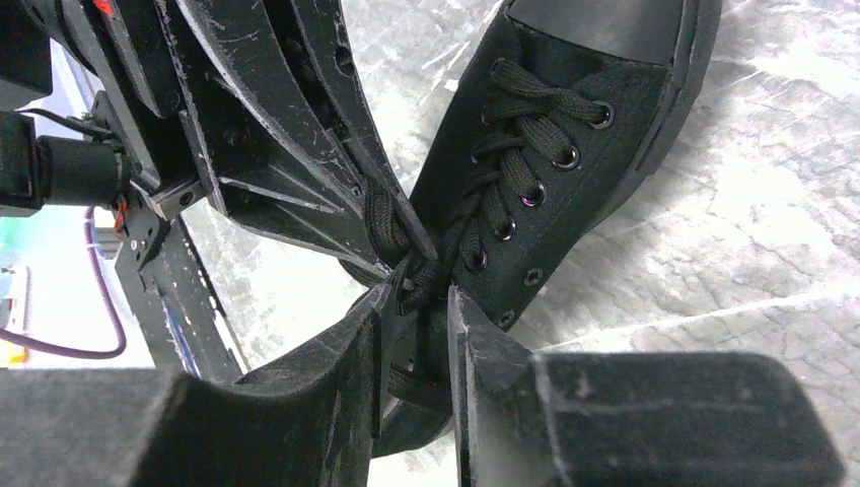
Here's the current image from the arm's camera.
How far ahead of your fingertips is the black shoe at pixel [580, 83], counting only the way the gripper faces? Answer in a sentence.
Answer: Only counting the approach direction, the black shoe at pixel [580, 83] is forward of the fingertip plane by 5.3cm.
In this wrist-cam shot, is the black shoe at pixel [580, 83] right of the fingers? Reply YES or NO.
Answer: YES.
